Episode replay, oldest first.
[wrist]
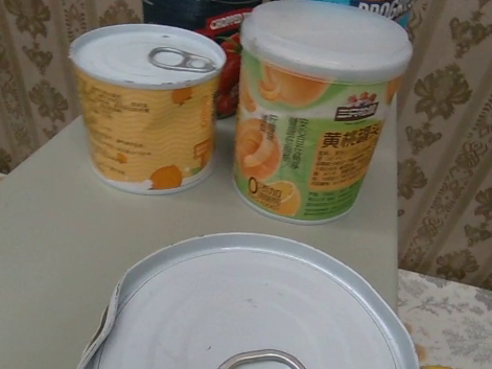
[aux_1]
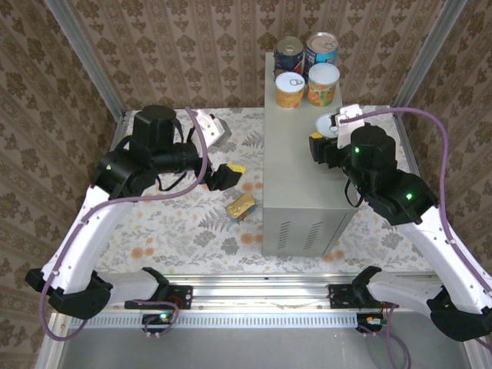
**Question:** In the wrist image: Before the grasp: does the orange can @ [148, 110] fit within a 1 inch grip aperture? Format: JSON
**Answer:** {"value": false}

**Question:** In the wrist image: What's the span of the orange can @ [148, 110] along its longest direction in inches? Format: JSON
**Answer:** {"value_in": 3.8}

